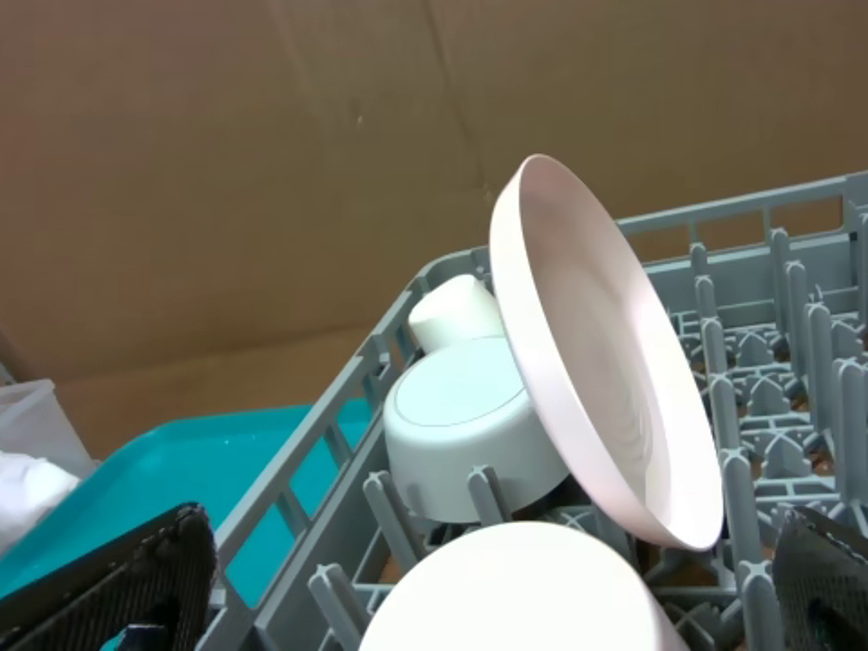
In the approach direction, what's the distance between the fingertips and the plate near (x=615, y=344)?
21.6 cm
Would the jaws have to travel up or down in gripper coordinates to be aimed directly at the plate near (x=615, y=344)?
Down
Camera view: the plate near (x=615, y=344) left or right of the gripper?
Right
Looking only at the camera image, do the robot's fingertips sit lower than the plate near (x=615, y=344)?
Yes
